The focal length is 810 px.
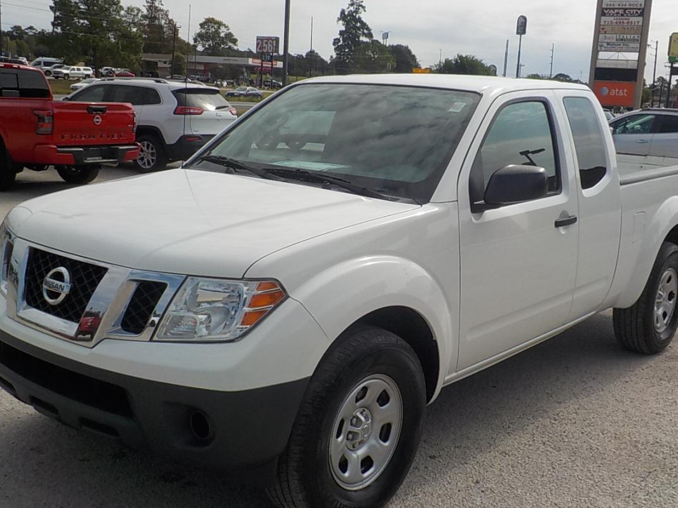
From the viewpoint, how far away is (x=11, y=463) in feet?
12.0

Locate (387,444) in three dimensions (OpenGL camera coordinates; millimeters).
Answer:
(196, -770, -3290)

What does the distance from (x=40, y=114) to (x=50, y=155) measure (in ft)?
1.89

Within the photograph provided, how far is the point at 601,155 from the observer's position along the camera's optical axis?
472 cm

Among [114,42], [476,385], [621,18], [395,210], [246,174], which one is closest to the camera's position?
[395,210]

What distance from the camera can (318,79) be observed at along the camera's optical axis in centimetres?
477

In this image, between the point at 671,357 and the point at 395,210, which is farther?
the point at 671,357

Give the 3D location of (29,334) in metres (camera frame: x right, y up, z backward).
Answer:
(-1.14, -0.30, -3.07)

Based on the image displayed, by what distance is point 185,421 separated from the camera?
276 centimetres

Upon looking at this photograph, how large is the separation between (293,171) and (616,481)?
6.82ft

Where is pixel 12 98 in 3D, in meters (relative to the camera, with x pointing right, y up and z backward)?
(-4.73, 2.26, -12.05)

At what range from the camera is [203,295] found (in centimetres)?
276

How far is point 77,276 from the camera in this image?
9.83 feet

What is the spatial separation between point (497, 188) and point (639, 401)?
76.2 inches

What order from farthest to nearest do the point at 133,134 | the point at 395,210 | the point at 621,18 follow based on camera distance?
the point at 621,18, the point at 133,134, the point at 395,210

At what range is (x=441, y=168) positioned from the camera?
360 cm

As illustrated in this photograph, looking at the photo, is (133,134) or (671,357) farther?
(133,134)

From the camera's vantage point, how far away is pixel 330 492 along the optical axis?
9.88 ft

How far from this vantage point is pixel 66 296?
3.01 meters

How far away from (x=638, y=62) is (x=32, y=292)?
29.7 meters

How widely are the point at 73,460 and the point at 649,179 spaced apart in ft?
12.3

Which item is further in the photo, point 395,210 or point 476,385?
point 476,385

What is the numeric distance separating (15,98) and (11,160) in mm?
939
